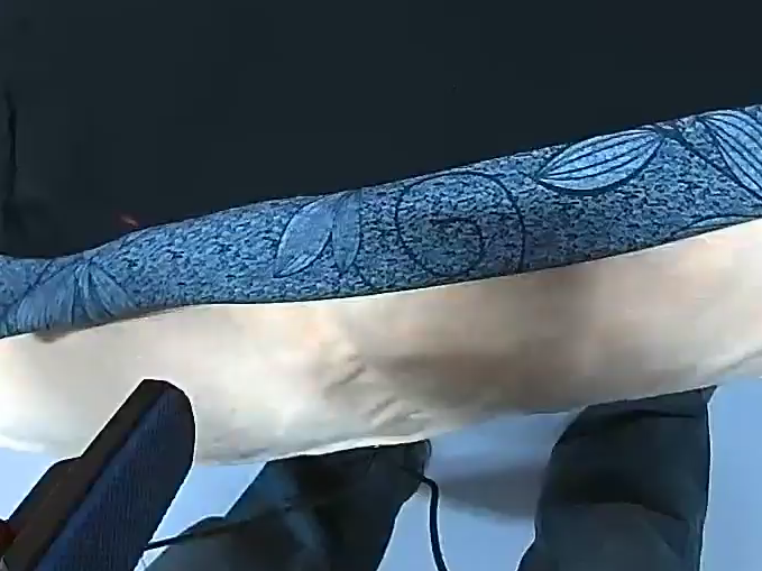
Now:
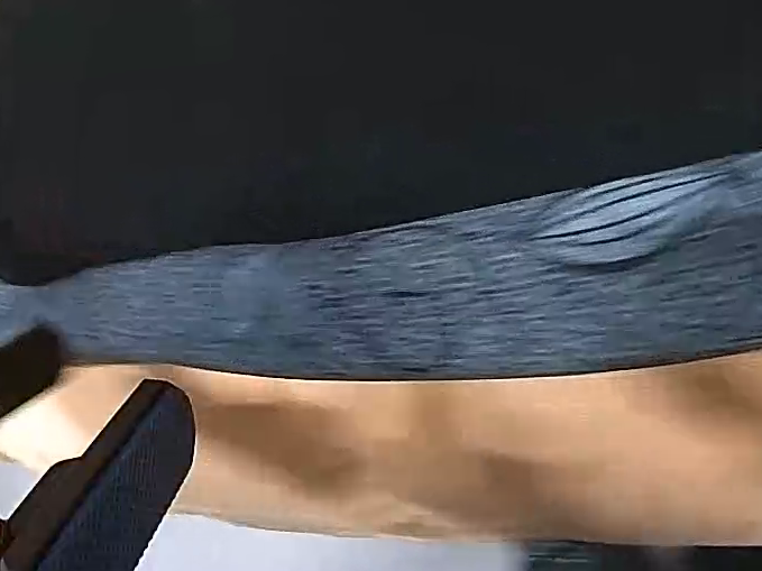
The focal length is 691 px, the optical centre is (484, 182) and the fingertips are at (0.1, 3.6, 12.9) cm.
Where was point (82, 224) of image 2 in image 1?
[106, 199]
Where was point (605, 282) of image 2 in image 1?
[591, 201]
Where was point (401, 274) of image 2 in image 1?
[445, 207]
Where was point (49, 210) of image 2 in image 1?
[69, 188]
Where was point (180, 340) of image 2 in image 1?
[236, 281]
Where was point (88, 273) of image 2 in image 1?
[130, 237]
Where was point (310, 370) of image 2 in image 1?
[364, 288]
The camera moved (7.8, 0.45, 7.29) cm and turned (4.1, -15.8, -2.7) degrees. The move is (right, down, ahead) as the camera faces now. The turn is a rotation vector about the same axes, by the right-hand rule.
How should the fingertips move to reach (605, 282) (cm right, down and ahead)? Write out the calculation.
In image 1: (591, 201)
Lens distortion: small
With the camera's turn undone = (591, 201) rotated by (-4.1, 15.8, 2.7) degrees = (799, 265)
Disparity in x = 799 - 605 = 194 px
Pixels from centre = 799 - 484 = 315 px
Depth = (focal length * move right - pixels from centre * move ahead) / disparity = (691 * 7.8 - 315 * 7.29) / 194 = (5389.8 - 2296.35) / 194 = 3093.45 / 194 = 15.9 cm
Right of the camera = (x - centre x) * depth / focal length = (605 - 484) * 15.9 / 691 = 2.8 cm
Down from the camera = (y - centre y) * depth / focal length = (282 - 182) * 15.9 / 691 = 2.3 cm
From the fingertips = (right, down, depth) - fingertips = (2.8, 2.3, 15.9) - (0.1, 3.6, 12.9) = (2.7, -1.3, 3.0) cm
Between the fingers? no
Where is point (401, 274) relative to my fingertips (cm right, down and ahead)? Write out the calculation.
In image 1: (445, 207)
Lens distortion: small
With the camera's turn undone = (445, 207) rotated by (-4.1, 15.8, 2.7) degrees = (636, 261)
Disparity in x = 636 - 401 = 235 px
Pixels from centre = 636 - 484 = 152 px
Depth = (focal length * move right - pixels from centre * move ahead) / disparity = (691 * 7.8 - 152 * 7.29) / 235 = (5389.8 - 1108.08) / 235 = 4281.72 / 235 = 18.2 cm
Right of the camera = (x - centre x) * depth / focal length = (401 - 484) * 18.2 / 691 = -2.2 cm
Down from the camera = (y - centre y) * depth / focal length = (274 - 182) * 18.2 / 691 = 2.4 cm
From the fingertips = (right, down, depth) - fingertips = (-2.2, 2.4, 18.2) - (0.1, 3.6, 12.9) = (-2.3, -1.2, 5.3) cm
Between the fingers? no
